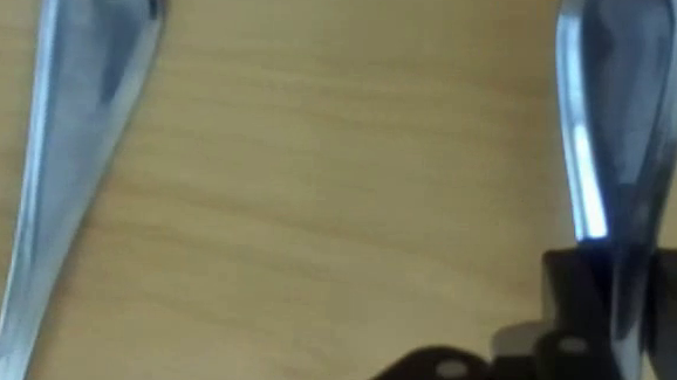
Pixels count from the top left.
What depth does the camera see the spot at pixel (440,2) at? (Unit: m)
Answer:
0.188 metres
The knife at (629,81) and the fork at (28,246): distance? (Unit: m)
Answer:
0.144 metres
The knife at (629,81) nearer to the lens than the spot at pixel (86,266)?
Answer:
Yes
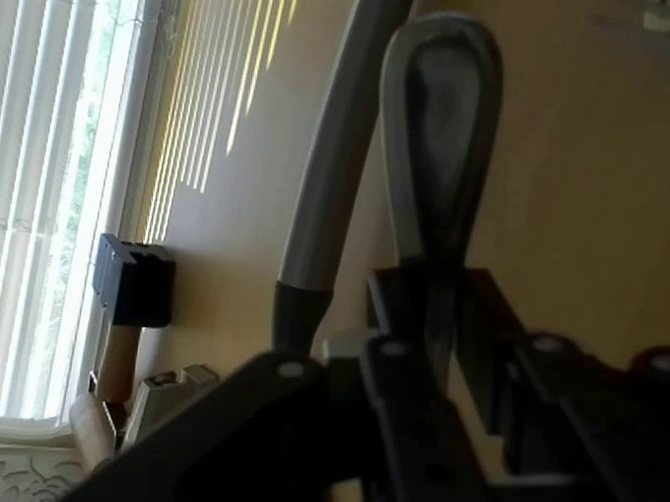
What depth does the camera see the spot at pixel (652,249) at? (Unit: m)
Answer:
0.182 metres
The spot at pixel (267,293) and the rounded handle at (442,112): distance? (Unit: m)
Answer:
0.240 metres
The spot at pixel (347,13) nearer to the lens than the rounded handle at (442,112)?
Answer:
No
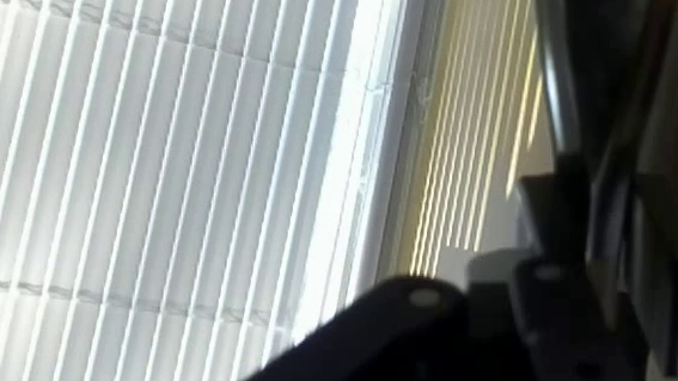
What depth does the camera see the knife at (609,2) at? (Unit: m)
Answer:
0.146 metres
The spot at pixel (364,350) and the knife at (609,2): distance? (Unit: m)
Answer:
0.076 metres
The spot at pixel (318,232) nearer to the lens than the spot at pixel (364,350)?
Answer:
No
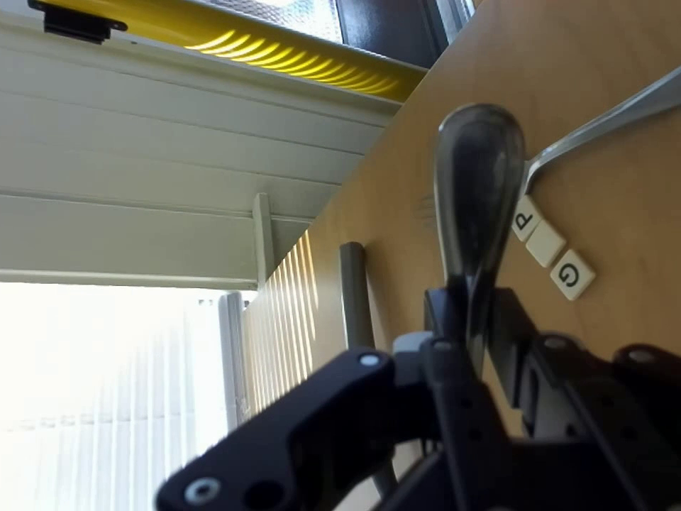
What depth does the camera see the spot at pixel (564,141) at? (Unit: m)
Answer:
0.252 metres
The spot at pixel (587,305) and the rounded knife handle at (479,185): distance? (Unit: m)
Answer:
0.129 metres
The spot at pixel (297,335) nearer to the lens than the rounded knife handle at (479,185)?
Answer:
No
